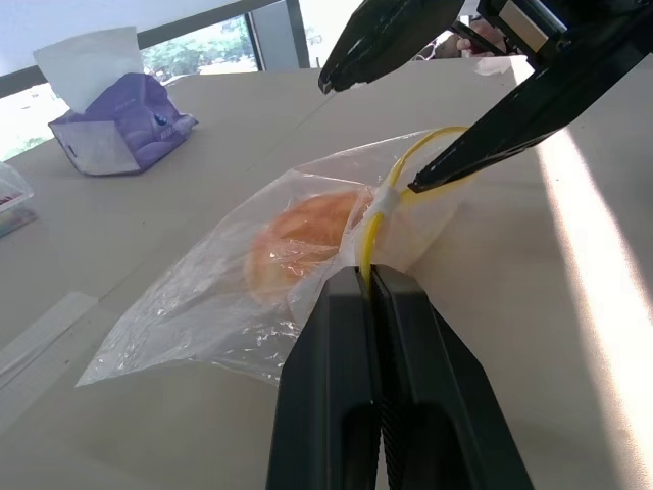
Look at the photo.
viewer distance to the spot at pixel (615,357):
16.2 cm
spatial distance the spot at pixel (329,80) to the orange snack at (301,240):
9.2 cm
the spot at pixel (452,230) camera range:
24.2 cm
